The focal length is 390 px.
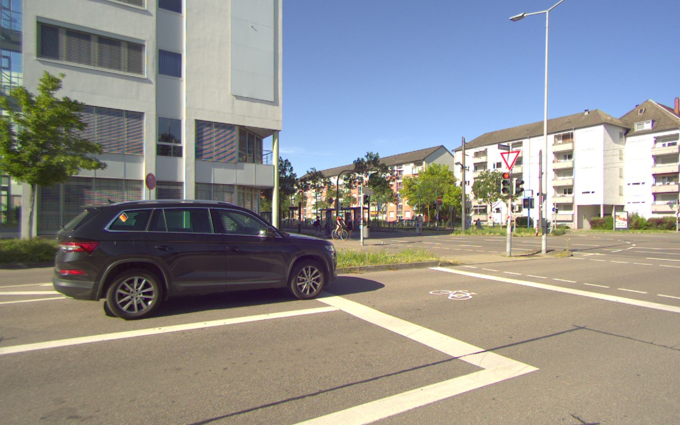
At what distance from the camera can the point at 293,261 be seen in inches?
267

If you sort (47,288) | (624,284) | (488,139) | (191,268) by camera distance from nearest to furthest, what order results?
(191,268), (47,288), (624,284), (488,139)

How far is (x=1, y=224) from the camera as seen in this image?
68.8ft

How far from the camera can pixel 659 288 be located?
333 inches

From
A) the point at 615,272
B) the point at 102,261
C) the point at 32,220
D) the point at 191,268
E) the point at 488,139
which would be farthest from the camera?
the point at 488,139

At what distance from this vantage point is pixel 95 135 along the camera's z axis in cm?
1963

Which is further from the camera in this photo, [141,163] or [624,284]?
[141,163]

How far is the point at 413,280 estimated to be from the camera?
29.0ft

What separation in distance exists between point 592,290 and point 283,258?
20.6 feet

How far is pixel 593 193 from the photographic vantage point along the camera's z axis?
58.9 metres

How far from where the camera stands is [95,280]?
5219mm

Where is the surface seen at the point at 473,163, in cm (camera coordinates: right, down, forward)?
(2626, -921, 7787)

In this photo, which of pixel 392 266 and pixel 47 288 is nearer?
pixel 47 288

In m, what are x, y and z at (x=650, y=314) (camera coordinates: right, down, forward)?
(4.87, 1.54, 6.27)

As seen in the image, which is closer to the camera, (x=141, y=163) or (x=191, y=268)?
(x=191, y=268)

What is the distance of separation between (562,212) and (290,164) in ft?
149

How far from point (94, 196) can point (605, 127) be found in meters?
66.1

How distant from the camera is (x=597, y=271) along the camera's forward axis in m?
10.8

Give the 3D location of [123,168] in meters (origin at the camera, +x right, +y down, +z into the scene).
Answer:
(-11.42, -2.22, 20.36)

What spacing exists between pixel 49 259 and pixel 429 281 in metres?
11.7

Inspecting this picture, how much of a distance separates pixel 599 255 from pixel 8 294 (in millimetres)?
17412

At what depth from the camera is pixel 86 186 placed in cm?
1956

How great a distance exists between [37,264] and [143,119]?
11.1m
